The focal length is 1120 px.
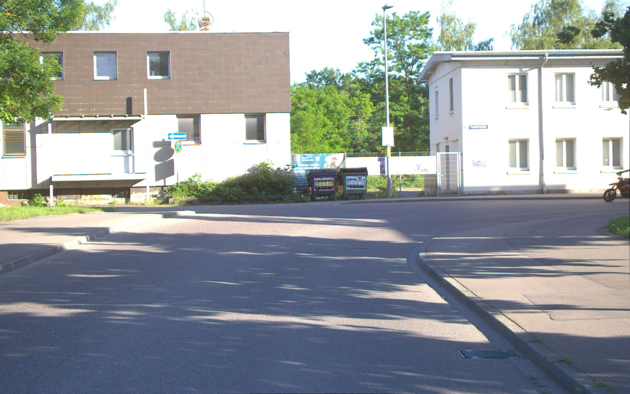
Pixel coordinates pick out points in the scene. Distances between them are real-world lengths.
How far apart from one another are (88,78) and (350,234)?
2686 centimetres

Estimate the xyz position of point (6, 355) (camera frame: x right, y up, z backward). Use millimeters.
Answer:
(-2606, -1364, -9543)

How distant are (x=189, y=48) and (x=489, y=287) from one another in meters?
38.0

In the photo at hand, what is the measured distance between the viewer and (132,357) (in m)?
9.09

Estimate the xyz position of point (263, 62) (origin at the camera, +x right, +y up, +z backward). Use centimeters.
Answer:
(-220, 582, -5045)

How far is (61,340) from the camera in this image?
1035 cm

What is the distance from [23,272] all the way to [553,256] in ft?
26.6

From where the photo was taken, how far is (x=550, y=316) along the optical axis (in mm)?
10910

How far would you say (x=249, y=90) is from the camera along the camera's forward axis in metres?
50.4

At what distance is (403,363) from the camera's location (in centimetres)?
902

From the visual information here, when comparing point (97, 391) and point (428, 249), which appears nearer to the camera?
point (97, 391)

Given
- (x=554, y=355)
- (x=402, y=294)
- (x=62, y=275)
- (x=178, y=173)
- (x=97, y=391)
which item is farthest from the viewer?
(x=178, y=173)

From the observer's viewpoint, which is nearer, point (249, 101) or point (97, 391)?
point (97, 391)

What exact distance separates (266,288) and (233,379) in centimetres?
586

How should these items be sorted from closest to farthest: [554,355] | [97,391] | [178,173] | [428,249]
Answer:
[97,391]
[554,355]
[428,249]
[178,173]

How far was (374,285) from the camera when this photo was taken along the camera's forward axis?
48.7 feet

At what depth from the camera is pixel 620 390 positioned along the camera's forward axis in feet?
24.5

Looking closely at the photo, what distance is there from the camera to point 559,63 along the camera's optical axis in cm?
5211

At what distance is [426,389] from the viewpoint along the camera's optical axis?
7.96 metres

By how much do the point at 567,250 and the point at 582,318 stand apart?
779cm

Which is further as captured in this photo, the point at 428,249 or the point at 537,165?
the point at 537,165

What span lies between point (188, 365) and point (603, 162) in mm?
45886

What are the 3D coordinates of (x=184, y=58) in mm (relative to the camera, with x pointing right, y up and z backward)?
(-5714, 5950, -49997)
